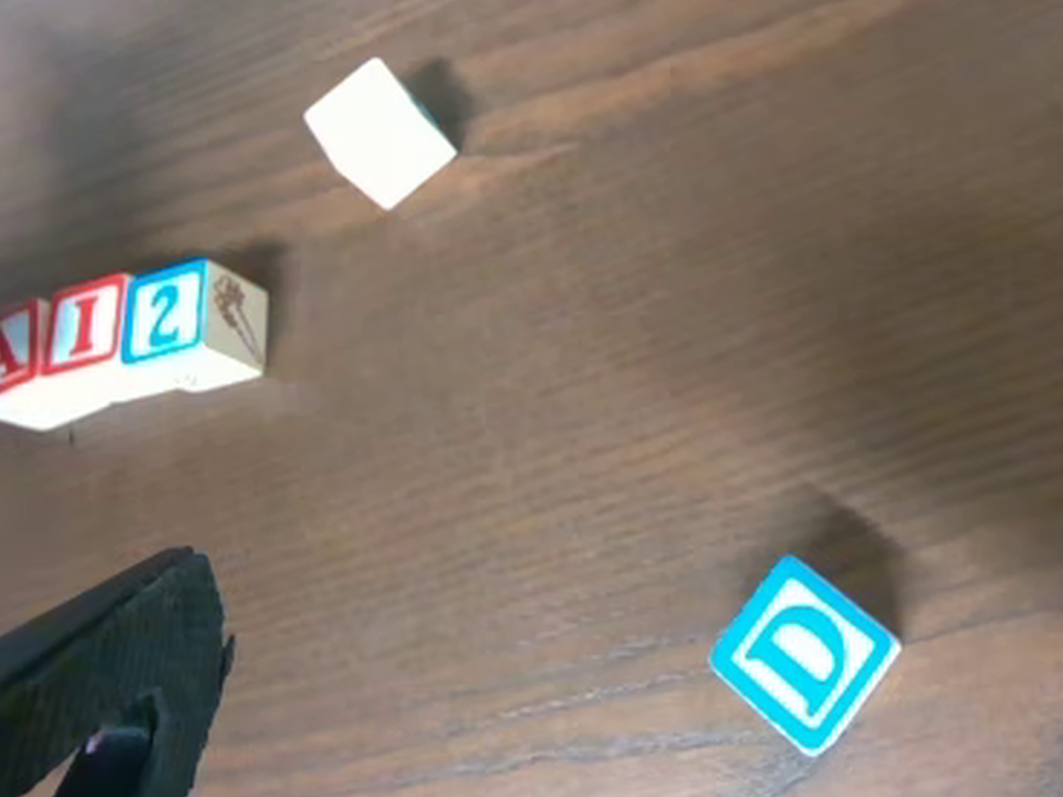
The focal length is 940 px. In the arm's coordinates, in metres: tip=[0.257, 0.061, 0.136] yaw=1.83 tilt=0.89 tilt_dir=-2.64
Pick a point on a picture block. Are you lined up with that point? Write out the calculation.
Picture block: pixel (192, 304)
Spot straight below the gripper: (823, 659)
Error right in the image ≈ -0.181 m
Error up in the image ≈ 0.099 m
Image right, in the arm's axes = (cos(yaw), sin(yaw)) = (cos(1.83), sin(1.83)) = (-0.256, 0.967)
Image up, in the arm's axes = (-sin(yaw), cos(yaw)) = (-0.967, -0.256)
Move = error right · image right + error up · image up = -0.181 · (-0.256, 0.967) + 0.099 · (-0.967, -0.256) = (-0.049, -0.200) m
New position = tip + move = (0.257, 0.061) + (-0.049, -0.200) = (0.208, -0.139) m
Distance to move = √((-0.049)² + (-0.200)²) = 0.206 m
Lined up (within 0.02 m)? 0.206 ≥ 0.02, so no
